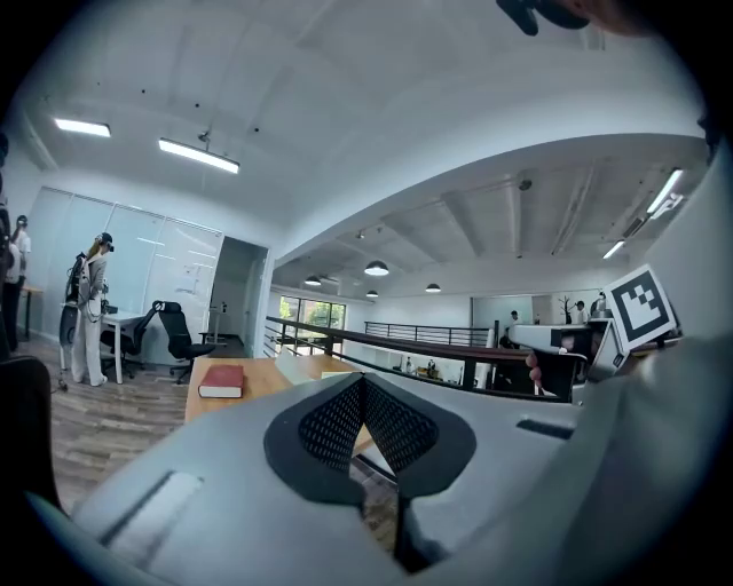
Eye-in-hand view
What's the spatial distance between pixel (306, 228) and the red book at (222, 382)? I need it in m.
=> about 2.39 m
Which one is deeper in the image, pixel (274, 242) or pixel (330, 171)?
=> pixel (274, 242)
